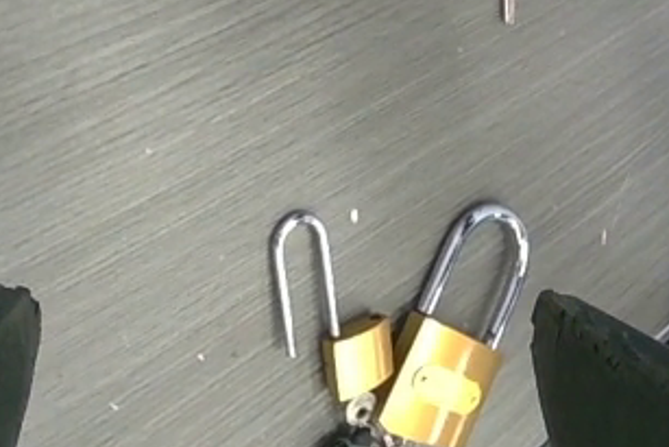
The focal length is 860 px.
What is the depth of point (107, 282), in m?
0.269
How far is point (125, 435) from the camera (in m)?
0.286
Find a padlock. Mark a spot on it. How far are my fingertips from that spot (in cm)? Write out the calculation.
Where the fingertips would meet: at (283, 301), depth ≈ 14.9 cm
Padlock: at (447, 367), depth ≈ 36.4 cm
Ahead = object depth - fingertip depth = 36.4 - 14.9 = 21.5 cm
Right of the fingertips ≈ 6.5 cm
Down from the fingertips ≈ 5.4 cm
Total distance = √(ahead² + right² + down²) = √(21.5² + 6.5² + 5.4²) = 23.1 cm
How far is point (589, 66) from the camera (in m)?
0.409
